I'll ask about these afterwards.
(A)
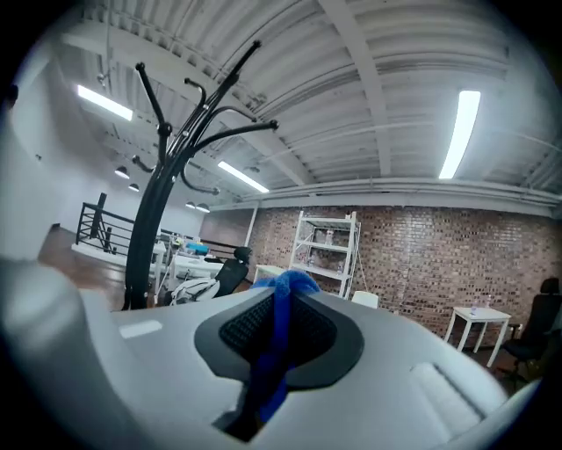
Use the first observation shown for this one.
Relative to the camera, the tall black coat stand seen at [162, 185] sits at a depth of 0.20 metres.
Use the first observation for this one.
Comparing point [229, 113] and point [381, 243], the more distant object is point [381, 243].
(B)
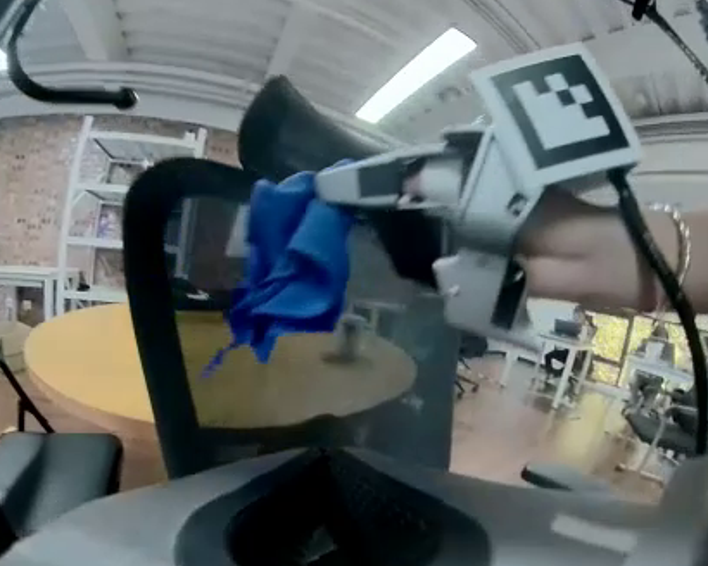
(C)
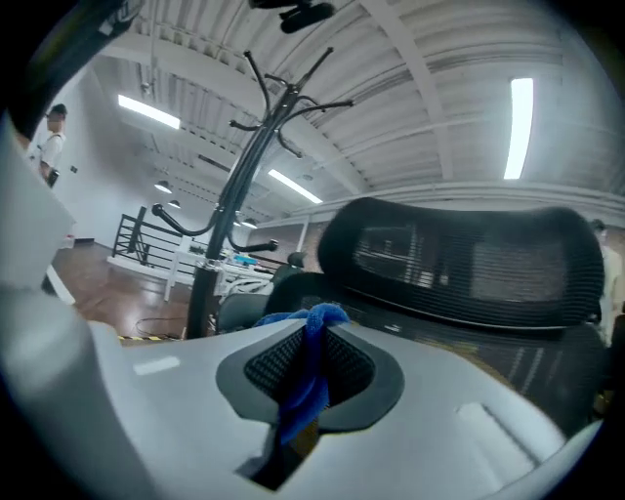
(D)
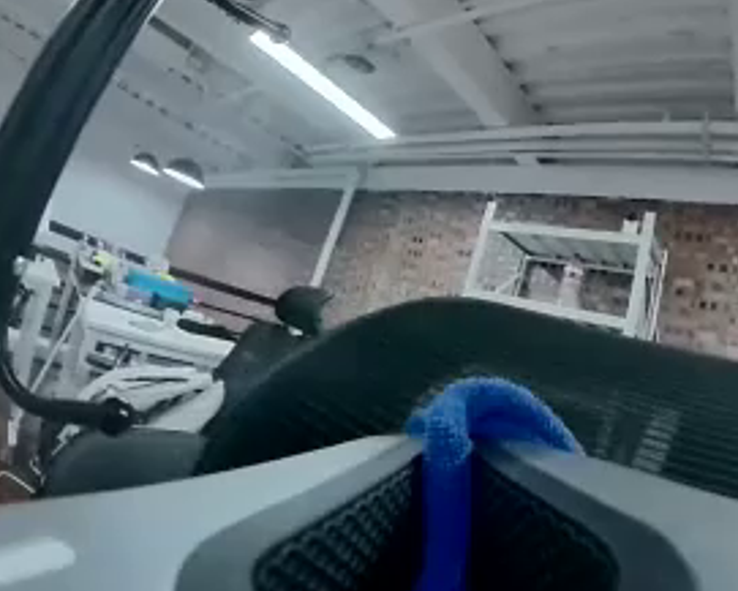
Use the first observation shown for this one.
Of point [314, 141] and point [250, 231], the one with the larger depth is point [250, 231].
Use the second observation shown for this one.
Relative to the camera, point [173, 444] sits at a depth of 0.15 metres.
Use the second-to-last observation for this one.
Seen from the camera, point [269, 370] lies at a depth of 0.07 metres.
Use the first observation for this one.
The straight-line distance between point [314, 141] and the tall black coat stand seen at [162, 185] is 1.72 metres.
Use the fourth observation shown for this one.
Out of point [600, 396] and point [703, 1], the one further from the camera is point [703, 1].
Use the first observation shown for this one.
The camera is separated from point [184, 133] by 0.22 metres.
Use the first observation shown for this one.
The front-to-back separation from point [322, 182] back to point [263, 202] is 1.18 metres.
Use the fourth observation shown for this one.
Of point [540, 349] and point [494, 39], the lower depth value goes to point [540, 349].
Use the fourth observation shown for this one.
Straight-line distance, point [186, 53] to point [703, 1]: 3.85 metres.
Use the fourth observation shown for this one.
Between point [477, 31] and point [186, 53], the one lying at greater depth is point [186, 53].
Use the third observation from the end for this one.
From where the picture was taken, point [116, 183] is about 1.86 metres away.
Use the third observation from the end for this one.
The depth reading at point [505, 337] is 0.14 metres.
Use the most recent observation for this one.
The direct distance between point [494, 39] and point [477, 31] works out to 0.13 metres.
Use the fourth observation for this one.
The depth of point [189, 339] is 2.00 metres.
